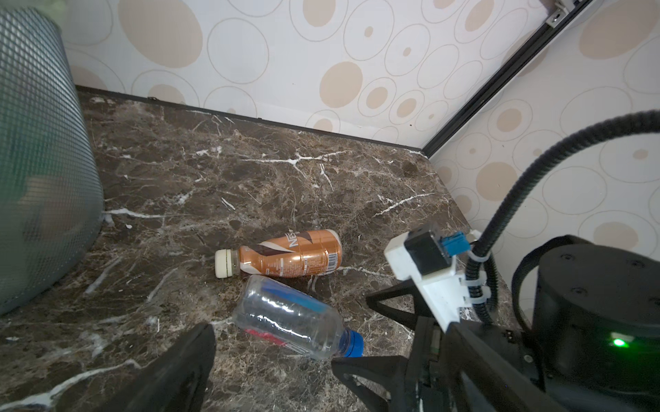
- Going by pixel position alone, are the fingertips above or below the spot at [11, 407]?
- Above
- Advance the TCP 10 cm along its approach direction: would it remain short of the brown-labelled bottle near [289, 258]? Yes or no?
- Yes
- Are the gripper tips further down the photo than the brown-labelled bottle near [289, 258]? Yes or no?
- Yes
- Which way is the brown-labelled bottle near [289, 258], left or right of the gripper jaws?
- Left
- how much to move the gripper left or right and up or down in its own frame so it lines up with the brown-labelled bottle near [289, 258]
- Left 4.6 cm and down 10.1 cm
